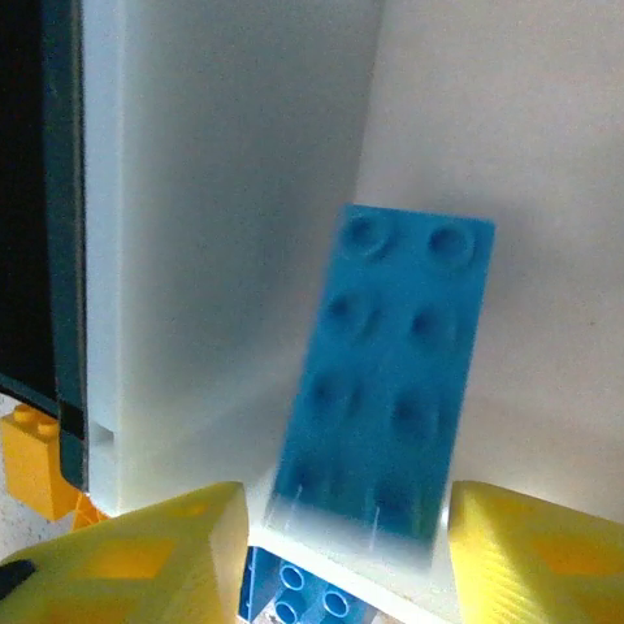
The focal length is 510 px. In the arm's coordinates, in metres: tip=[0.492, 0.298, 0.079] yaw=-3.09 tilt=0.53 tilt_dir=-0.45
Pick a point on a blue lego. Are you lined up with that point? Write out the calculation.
Blue lego: at (371, 434)
Going straight down, the gripper lands at: (356, 496)
Error right in the picture ≈ 0.001 m
Error up in the picture ≈ 0.010 m
Picture right, in the arm's axes = (cos(yaw), sin(yaw)) = (cos(-3.09), sin(-3.09)) = (-0.999, -0.052)
Picture up, in the arm's axes = (-sin(yaw), cos(yaw)) = (0.052, -0.999)
Move = error right * picture right + error up * picture up = 0.001 * (-0.999, -0.052) + 0.010 * (0.052, -0.999) = (0.000, -0.010) m
Goal = tip + move = (0.492, 0.298) + (0.000, -0.010) = (0.492, 0.288) m
Distance to move = sqrt(0.000^2 + (-0.010)^2) = 0.010 m
Lined up (within 0.02 m)? 0.010 < 0.02, so yes
